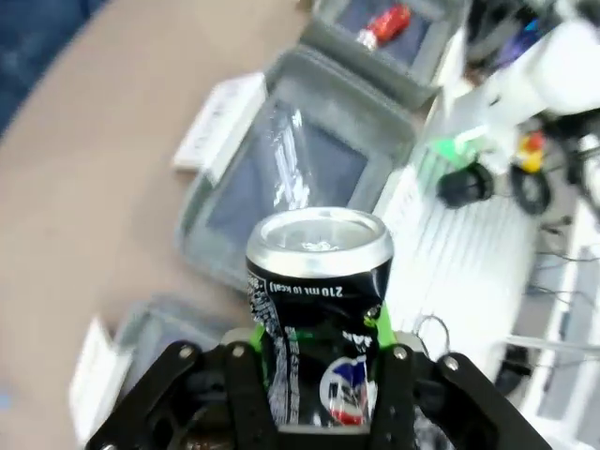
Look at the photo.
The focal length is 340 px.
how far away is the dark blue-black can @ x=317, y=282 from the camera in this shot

4.1 inches

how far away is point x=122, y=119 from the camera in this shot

17.1 inches

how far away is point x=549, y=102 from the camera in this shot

16.4 inches

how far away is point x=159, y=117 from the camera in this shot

17.6 inches

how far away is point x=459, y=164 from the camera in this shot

27.5 inches

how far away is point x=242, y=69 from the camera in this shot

19.1 inches

